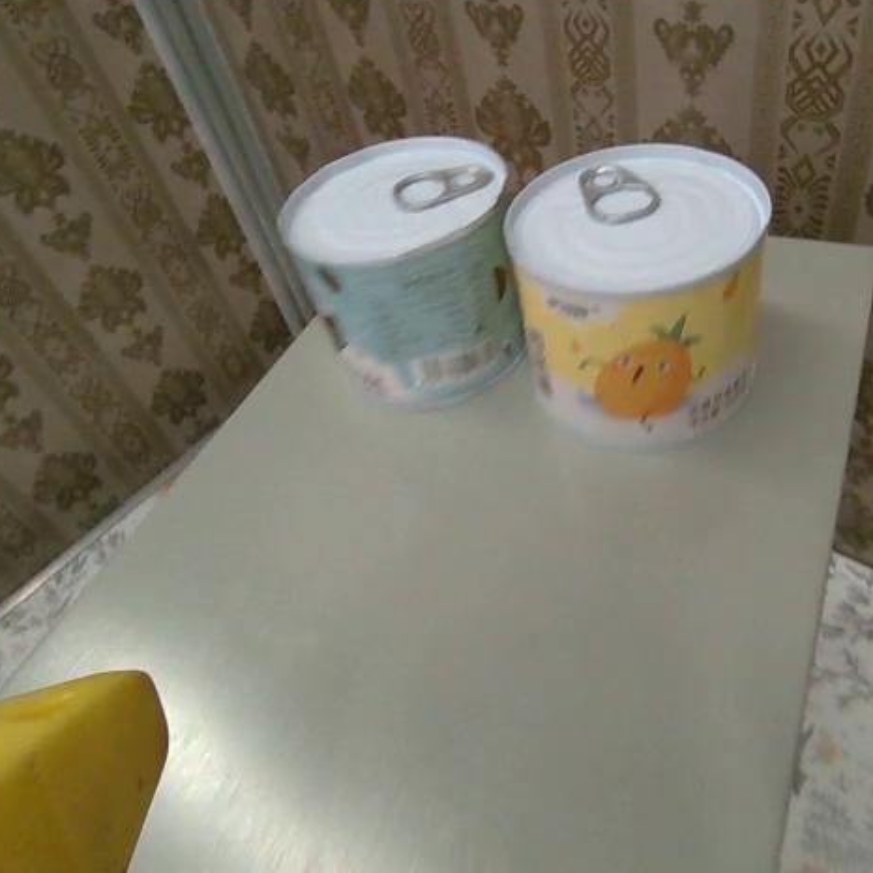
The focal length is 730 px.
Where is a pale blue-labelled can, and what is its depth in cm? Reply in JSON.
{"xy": [390, 231], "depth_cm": 22.7}
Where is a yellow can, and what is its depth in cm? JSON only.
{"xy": [636, 240], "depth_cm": 20.2}
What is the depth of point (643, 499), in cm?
21.8
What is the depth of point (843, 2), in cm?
34.1
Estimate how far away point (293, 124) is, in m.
0.687
